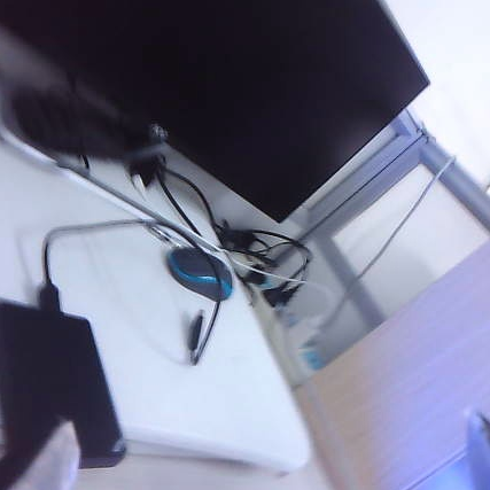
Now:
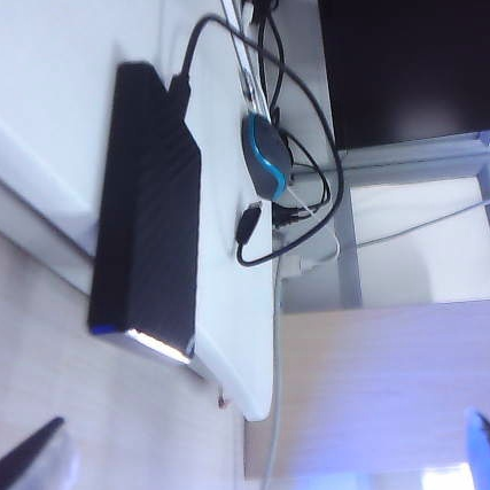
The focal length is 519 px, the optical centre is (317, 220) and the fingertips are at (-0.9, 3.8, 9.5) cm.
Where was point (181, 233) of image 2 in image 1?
[81, 379]
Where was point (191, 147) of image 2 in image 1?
[75, 324]
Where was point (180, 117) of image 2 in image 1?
[58, 311]
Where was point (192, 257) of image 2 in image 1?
[101, 390]
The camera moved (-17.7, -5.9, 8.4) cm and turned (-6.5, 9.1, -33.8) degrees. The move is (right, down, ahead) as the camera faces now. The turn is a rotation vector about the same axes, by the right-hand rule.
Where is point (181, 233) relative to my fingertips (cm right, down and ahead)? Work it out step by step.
In image 1: (81, 379)
Lens distortion: small
Without the rotation = (81, 379) rotated by (6.5, -9.1, 33.8) degrees = (-57, 137)
Shift in x = -57 - 181 = -238 px
Pixels from centre = -57 - 317 = -374 px
Depth = (focal length × move right - pixels from centre × move ahead) / shift = (519 × (-17.7) - (-374) × 8.4) / (-238) = (-9186.3 - (-3141.6)) / (-238) = -6044.7 / (-238) = 25.4 cm
Right of the camera = (x - centre x) × depth / focal length = (181 - 317) × 25.4 / 519 = -6.7 cm
Down from the camera = (y - centre y) × depth / focal length = (233 - 220) × 25.4 / 519 = 0.6 cm
From the fingertips = (right, down, depth) - fingertips = (-6.7, 0.6, 25.4) - (-0.9, 3.8, 9.5) = (-5.8, -3.2, 15.9) cm
Is that point where the fingertips would close? no
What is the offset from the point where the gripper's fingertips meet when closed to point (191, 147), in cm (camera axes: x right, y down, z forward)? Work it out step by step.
In image 1: (75, 324)
Lens distortion: small
Without the rotation = (75, 324) rotated by (6.5, -9.1, 33.8) degrees = (-32, 83)
Shift in x = -32 - 191 = -223 px
Pixels from centre = -32 - 317 = -349 px
Depth = (focal length × move right - pixels from centre × move ahead) / shift = (519 × (-17.7) - (-349) × 8.4) / (-223) = (-9186.3 - (-2931.6)) / (-223) = -6254.7 / (-223) = 28.0 cm
Right of the camera = (x - centre x) × depth / focal length = (191 - 317) × 28.0 / 519 = -6.8 cm
Down from the camera = (y - centre y) × depth / focal length = (147 - 220) × 28.0 / 519 = -3.9 cm
From the fingertips = (right, down, depth) - fingertips = (-6.8, -3.9, 28.0) - (-0.9, 3.8, 9.5) = (-5.9, -7.7, 18.5) cm
Is that point where the fingertips would close? no
